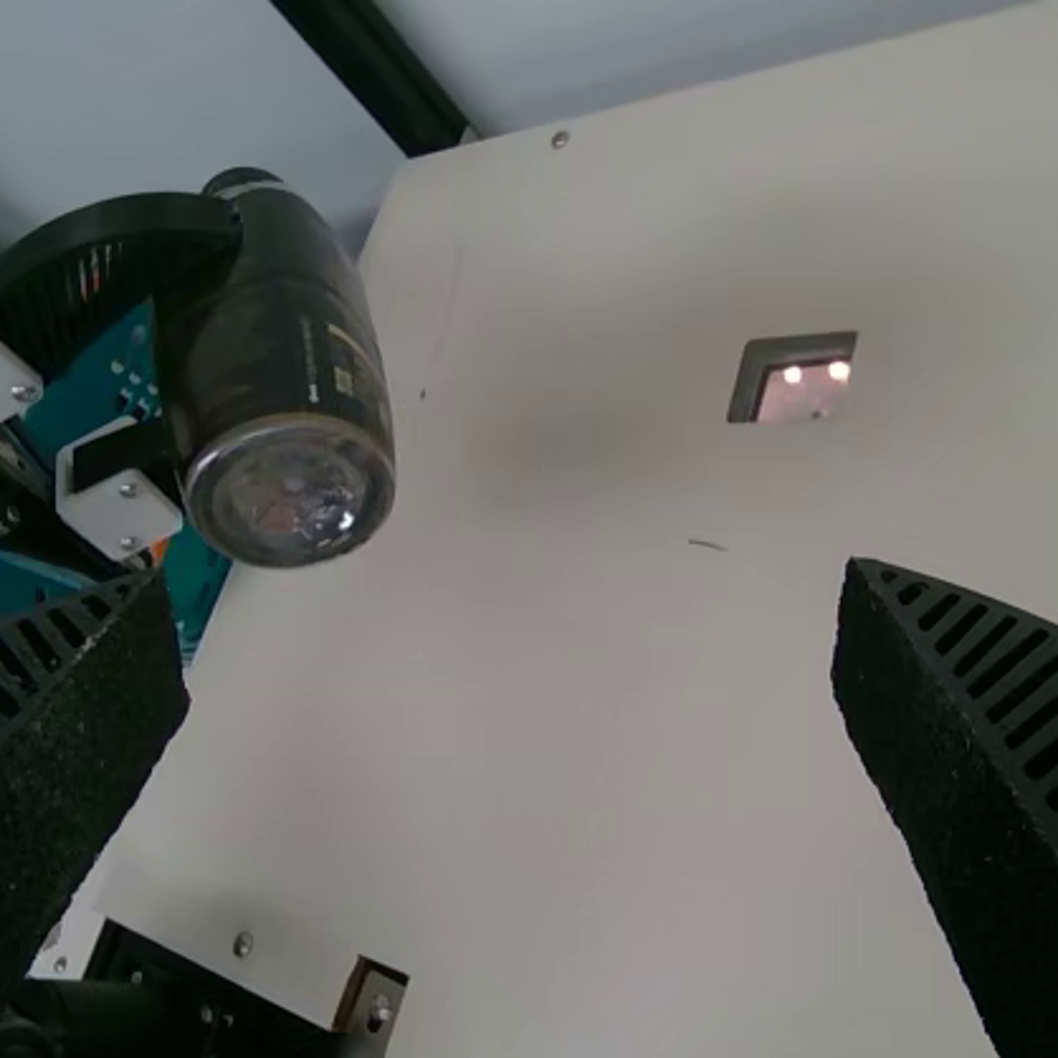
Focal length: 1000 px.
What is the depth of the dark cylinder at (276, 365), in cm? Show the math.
Actual size: about 6.5 cm
Edge pixels: (163, 389), (374, 346)
Size in pixels = sqrt((374 - 163)^2 + (389 - 346)^2) = 215 px
Distance = focal length * actual size / size in pixels = 1000 * 6.5 / 215 = 30.2 cm
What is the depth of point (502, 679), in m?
0.539
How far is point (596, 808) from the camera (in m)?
0.478
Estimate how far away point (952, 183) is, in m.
0.500
